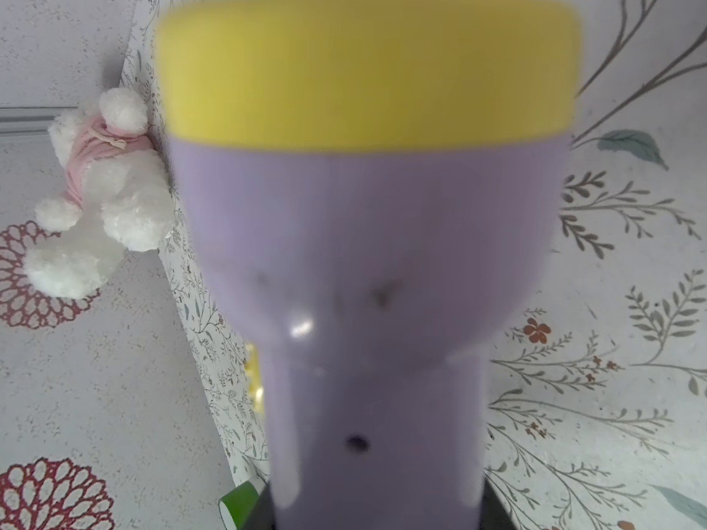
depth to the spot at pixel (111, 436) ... 723 millimeters.
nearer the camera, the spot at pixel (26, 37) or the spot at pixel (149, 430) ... The spot at pixel (26, 37).
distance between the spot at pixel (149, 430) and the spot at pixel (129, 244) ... 408 millimeters.
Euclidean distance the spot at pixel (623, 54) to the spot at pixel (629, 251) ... 75 millimeters.
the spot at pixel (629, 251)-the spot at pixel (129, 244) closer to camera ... The spot at pixel (629, 251).
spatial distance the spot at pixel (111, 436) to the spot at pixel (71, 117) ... 476 millimeters.
